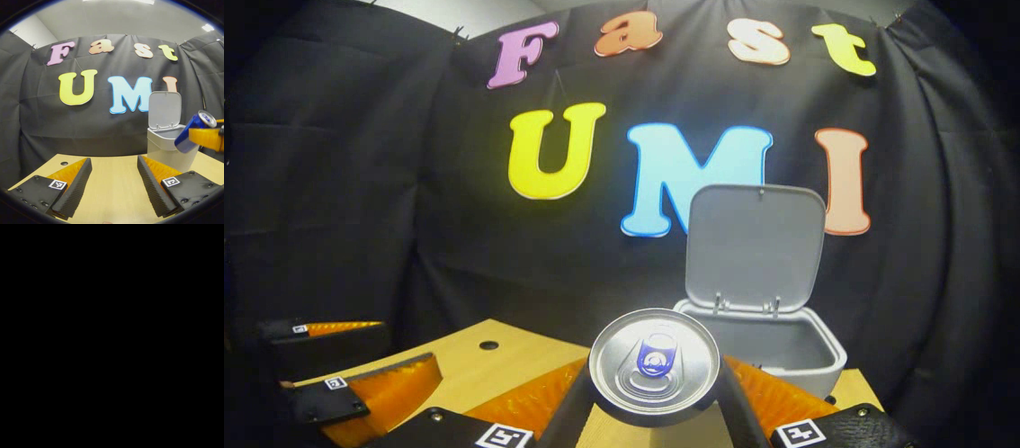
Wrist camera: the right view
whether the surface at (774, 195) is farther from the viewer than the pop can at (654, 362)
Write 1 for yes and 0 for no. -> 1
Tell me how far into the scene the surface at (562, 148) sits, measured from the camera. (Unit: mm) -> 714 millimetres
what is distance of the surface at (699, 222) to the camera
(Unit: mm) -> 371 millimetres
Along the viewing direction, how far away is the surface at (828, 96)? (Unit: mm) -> 547 millimetres
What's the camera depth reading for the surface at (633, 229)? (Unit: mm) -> 657 millimetres
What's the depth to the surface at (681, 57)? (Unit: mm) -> 656 millimetres
